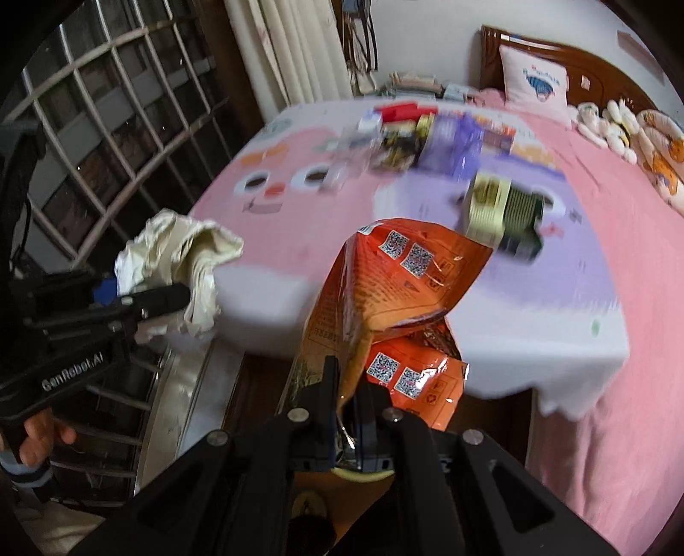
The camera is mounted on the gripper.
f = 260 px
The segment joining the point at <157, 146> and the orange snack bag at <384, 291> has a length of 73.2 cm.
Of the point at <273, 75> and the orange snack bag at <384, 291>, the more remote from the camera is the point at <273, 75>.
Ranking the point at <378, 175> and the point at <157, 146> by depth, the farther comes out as the point at <157, 146>.
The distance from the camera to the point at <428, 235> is 11.7 cm.
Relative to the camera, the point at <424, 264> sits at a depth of 11.3 cm.
